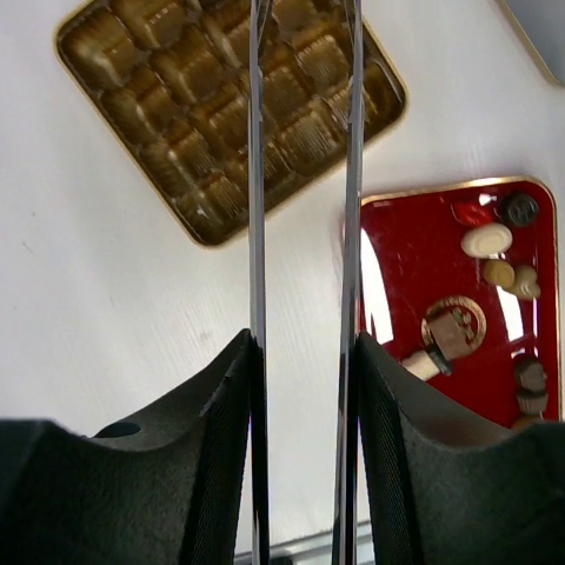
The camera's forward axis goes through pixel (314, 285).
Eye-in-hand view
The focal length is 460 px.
Input: What are the components, in cm, of the vector that starts at the fingertips and ends at the tan heart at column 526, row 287? Use camera axes x right, y down, z forward.
Output: [17.7, -1.6, 22.7]
